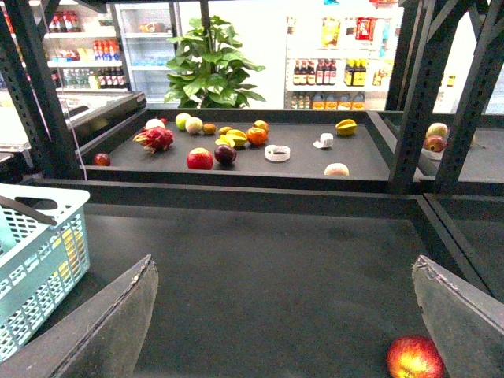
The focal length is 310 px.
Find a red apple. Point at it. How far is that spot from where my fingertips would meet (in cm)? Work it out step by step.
Where the fingertips would meet: pixel (276, 263), depth: about 10.0 cm
Red apple: pixel (200, 159), depth: about 110.3 cm
Ahead = object depth - fingertip depth = 110.3 - 10.0 = 100.3 cm
Right of the fingertips: about -19.0 cm
Down from the fingertips: about -13.9 cm
Total distance = sqrt(ahead^2 + right^2 + down^2) = sqrt(100.3^2 + (-19.0)^2 + (-13.9)^2) = 103.0 cm
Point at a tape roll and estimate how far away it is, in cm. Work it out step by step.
Pixel: (276, 153)
Edge pixels: (264, 153), (290, 153)
Size in pixels = 290 - 264 = 26 px
Real size: about 9.8 cm
Depth = focal length * real size / size in pixels = 310 * 9.8 / 26 = 116.8 cm
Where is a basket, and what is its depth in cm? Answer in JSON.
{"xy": [44, 257], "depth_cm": 55.5}
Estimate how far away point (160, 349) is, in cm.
55.1
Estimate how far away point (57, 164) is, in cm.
98.2
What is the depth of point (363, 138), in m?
1.388
